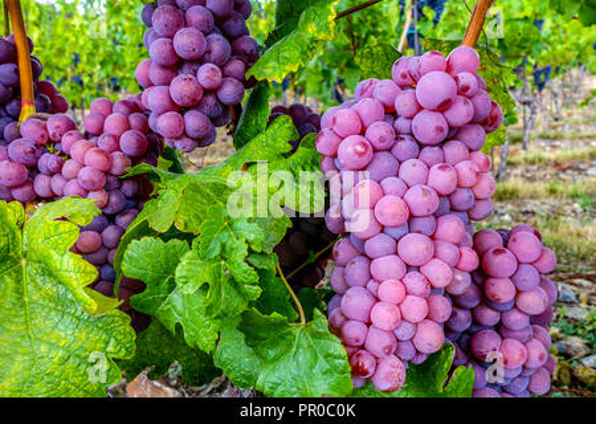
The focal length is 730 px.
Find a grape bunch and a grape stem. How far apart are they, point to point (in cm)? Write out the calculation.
Grape bunch: at (407, 208), depth ≈ 33.2 cm
Grape stem: at (292, 296), depth ≈ 37.4 cm
Offset in the image plane ≈ 6.9 cm
Depth offset = 37.4 − 33.2 = 4.2 cm
Distance = √(offset in the image plane² + depth offset²) = √(6.9² + 4.2²) = 8.1 cm
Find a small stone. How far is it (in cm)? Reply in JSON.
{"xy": [572, 347], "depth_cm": 80.1}
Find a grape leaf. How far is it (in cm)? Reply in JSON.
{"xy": [285, 357], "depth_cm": 33.7}
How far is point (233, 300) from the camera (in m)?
0.331
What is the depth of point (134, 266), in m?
0.353
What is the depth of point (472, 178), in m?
0.335
